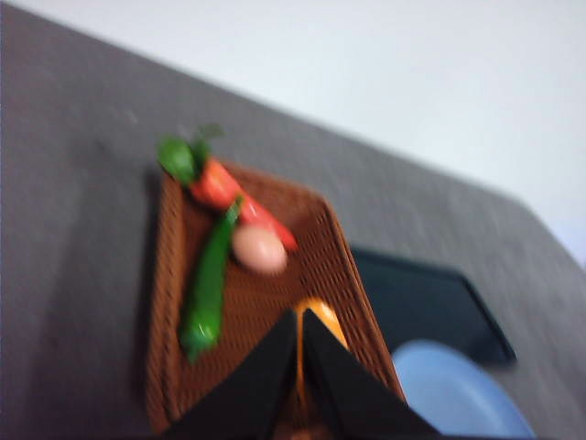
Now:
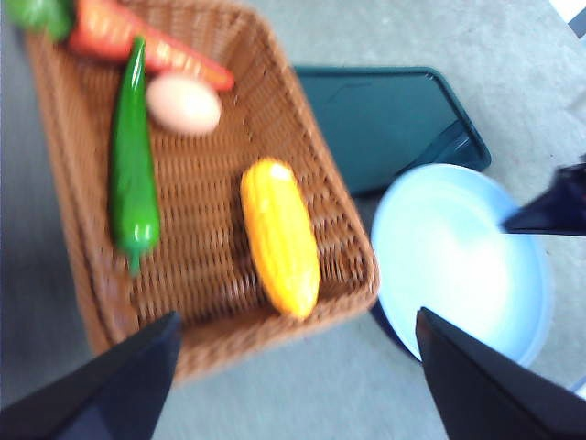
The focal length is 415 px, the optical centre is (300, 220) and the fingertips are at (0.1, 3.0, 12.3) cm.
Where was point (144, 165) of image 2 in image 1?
[218, 281]
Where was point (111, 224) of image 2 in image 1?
[181, 320]
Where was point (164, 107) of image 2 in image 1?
[242, 249]
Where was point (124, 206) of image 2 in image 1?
[196, 306]
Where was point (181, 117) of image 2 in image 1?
[255, 258]
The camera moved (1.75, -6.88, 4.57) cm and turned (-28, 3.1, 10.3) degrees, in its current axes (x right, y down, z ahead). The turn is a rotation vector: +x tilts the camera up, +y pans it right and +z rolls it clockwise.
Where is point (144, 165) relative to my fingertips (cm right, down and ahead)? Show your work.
Same point in image 1: (218, 281)
Lens distortion: small
Corrected for the turn = (218, 281) rotated by (28, -3.1, -10.3) degrees = (184, 90)
Parallax in y = 90 - 165 = -75 px
Pixels from centre = 90 - 220 = -130 px
Depth = (focal length * move down - pixels from centre * move ahead) / parallax = (415 * (-6.88) - (-130) * 4.57) / (-75) = (-2855.2 - (-594.1)) / (-75) = -2261.1 / (-75) = 30.1 cm
Right of the camera = (x - centre x) * depth / focal length = (144 - 300) * 30.1 / 415 = -11.3 cm
Down from the camera = (y - centre y) * depth / focal length = (165 - 220) * 30.1 / 415 = -4.0 cm
Offset = (right, down, depth) - fingertips = (-11.3, -4.0, 30.1) - (0.1, 3.0, 12.3) = (-11.4, -7.0, 17.8) cm
Between the fingers? no
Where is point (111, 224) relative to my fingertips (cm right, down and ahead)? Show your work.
Same point in image 1: (181, 320)
Lens distortion: small
Corrected for the turn = (181, 320) rotated by (28, -3.1, -10.3) degrees = (159, 136)
Parallax in y = 136 - 224 = -88 px
Pixels from centre = 136 - 220 = -84 px
Depth = (focal length * move down - pixels from centre * move ahead) / parallax = (415 * (-6.88) - (-84) * 4.57) / (-88) = (-2855.2 - (-383.88)) / (-88) = -2471.32 / (-88) = 28.1 cm
Right of the camera ~ -12.7 cm
Down from the camera ~ 0.2 cm
Offset = (right, down, depth) - fingertips = (-12.7, 0.2, 28.1) - (0.1, 3.0, 12.3) = (-12.8, -2.8, 15.8) cm
Between the fingers? no
